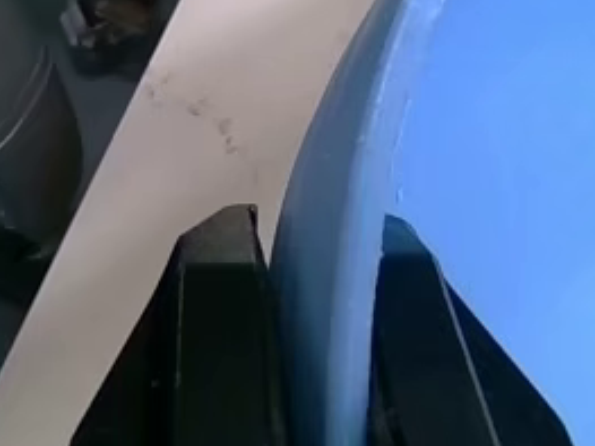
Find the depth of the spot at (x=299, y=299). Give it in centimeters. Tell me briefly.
7.4 cm.
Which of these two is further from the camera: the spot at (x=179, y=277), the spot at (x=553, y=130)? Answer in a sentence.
The spot at (x=553, y=130) is the farther one.
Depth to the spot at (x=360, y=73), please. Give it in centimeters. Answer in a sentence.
That's 7.2 cm.
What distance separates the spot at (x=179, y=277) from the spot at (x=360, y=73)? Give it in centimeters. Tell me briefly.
2.2 cm or so.
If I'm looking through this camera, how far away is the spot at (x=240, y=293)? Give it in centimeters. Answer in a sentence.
The camera is 7.3 cm from the spot at (x=240, y=293).
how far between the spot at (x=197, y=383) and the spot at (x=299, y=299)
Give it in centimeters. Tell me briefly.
1.2 cm
